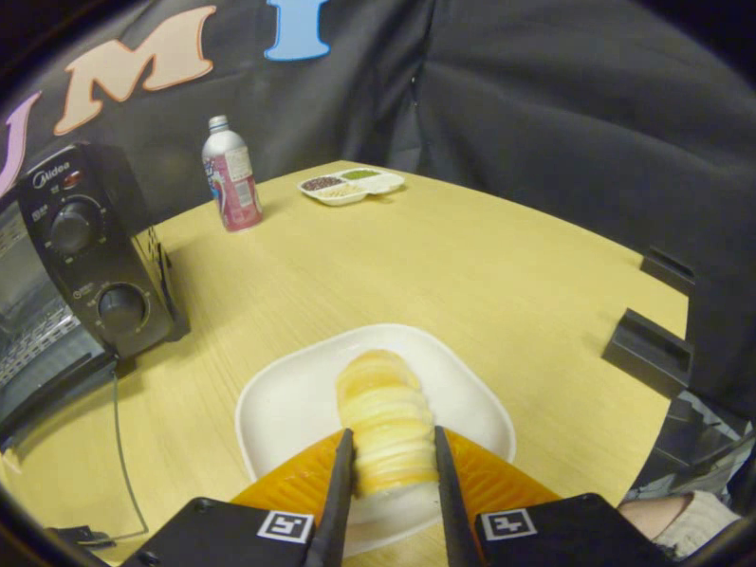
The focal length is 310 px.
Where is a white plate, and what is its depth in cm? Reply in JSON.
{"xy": [288, 418], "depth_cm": 16.3}
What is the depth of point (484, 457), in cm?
10.7
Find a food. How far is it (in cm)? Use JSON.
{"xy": [380, 401], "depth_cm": 15.0}
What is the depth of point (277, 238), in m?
0.33
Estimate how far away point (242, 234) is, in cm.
35.2
